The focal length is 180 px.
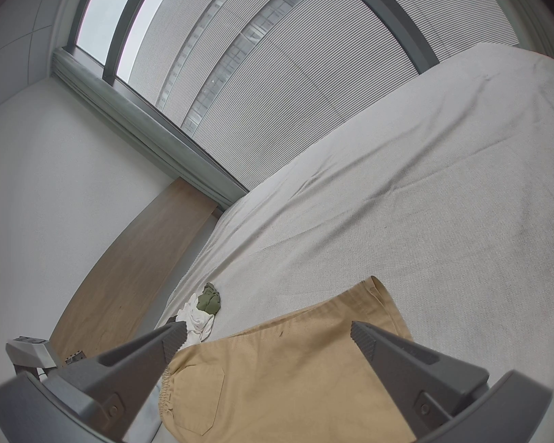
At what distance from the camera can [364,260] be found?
224 mm

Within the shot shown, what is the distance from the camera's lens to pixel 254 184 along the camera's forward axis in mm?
1291

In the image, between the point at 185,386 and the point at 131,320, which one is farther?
the point at 131,320

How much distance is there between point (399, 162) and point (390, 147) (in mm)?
80

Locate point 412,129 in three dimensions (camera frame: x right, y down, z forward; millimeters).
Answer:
(308, -213, 323)

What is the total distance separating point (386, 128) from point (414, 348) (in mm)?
535

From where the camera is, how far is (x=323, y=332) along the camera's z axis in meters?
0.18

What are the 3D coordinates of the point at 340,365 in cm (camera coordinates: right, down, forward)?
(6.7, 14.6, 14.2)

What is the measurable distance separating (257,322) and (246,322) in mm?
35

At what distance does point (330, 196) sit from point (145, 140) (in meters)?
1.35

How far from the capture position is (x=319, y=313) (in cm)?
20.7

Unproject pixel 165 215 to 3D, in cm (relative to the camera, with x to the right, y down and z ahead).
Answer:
(-75.0, -5.0, 107.0)

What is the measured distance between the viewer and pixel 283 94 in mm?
859

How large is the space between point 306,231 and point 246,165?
38.40 inches

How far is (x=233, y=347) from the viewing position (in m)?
0.26

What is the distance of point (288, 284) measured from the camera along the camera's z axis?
0.994 ft

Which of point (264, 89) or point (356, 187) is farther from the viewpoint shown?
point (264, 89)

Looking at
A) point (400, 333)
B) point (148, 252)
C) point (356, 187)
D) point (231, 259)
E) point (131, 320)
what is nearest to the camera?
point (400, 333)

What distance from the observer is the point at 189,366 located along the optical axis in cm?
26.7

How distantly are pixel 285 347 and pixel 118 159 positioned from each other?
5.178 ft

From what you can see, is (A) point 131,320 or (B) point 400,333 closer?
(B) point 400,333

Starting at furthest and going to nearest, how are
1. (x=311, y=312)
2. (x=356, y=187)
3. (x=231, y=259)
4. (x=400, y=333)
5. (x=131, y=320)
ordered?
(x=131, y=320)
(x=231, y=259)
(x=356, y=187)
(x=311, y=312)
(x=400, y=333)

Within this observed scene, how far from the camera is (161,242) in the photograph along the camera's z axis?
38.57 inches
